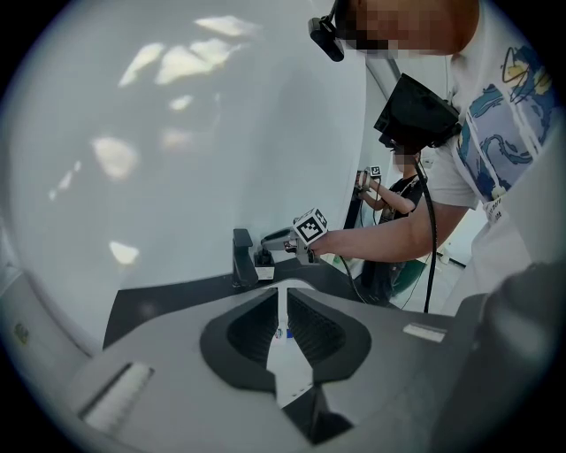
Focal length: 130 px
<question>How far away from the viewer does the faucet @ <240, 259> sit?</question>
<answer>About 35.3 cm.</answer>
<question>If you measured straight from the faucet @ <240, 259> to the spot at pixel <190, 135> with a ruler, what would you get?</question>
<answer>About 34.9 cm.</answer>
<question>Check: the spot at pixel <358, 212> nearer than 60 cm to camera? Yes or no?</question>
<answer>No.</answer>
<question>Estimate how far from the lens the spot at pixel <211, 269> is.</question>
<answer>About 40.8 cm.</answer>
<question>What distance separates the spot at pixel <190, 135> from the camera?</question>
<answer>About 25.4 cm.</answer>
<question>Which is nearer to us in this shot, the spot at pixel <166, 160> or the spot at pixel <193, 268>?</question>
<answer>The spot at pixel <166, 160>.</answer>
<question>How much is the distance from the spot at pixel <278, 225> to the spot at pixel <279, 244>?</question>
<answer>About 12.8 cm.</answer>
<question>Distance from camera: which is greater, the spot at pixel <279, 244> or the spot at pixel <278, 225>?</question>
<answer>The spot at pixel <278, 225>.</answer>
